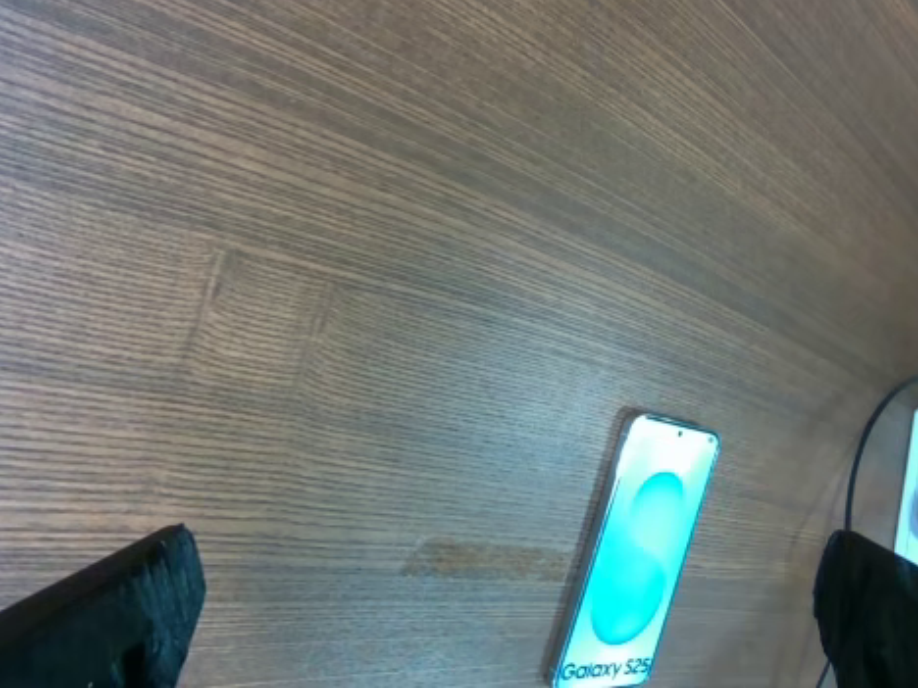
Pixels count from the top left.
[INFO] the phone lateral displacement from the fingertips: right by 7.6 centimeters
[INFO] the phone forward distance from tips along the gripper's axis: 19.5 centimeters
